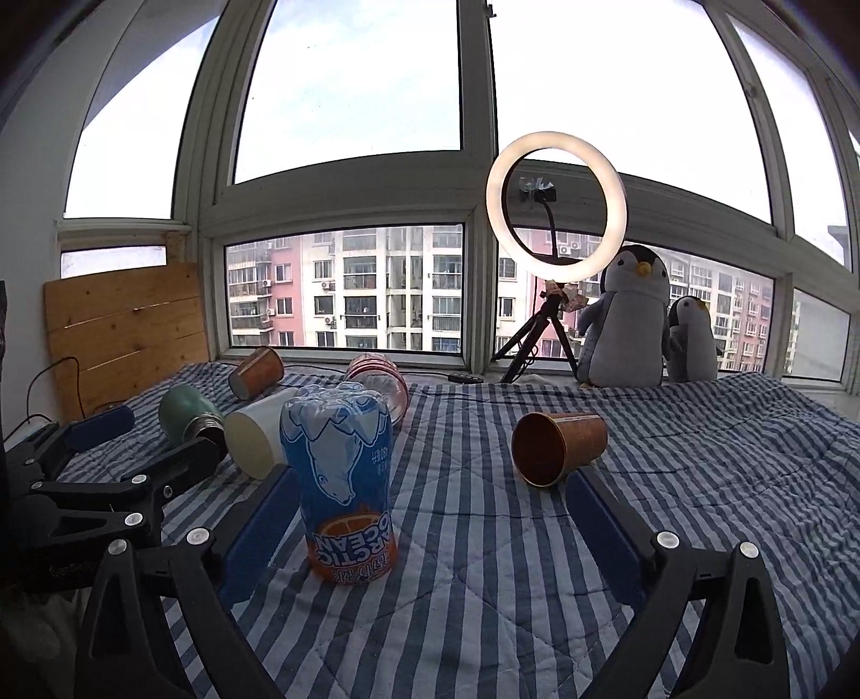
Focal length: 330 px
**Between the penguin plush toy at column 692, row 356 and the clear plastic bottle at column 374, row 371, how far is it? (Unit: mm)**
roughly 639 millimetres

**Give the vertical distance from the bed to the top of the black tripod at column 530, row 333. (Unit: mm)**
roughly 154 millimetres

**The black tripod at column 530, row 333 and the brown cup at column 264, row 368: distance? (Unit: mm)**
roughly 473 millimetres

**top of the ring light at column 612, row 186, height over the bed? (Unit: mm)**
roughly 425 millimetres

